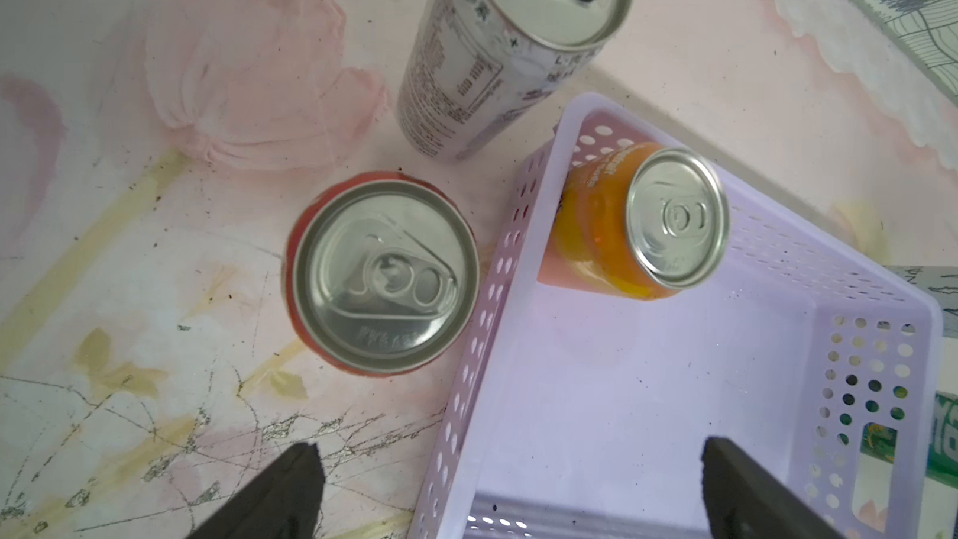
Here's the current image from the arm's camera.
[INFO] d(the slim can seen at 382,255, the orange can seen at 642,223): 0.098 m
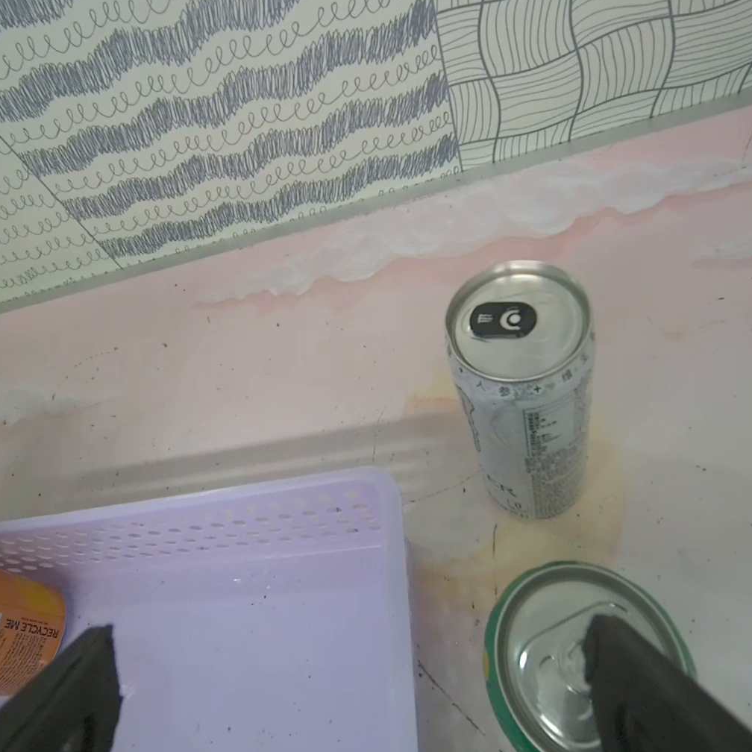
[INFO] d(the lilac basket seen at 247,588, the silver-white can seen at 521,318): 0.241 m
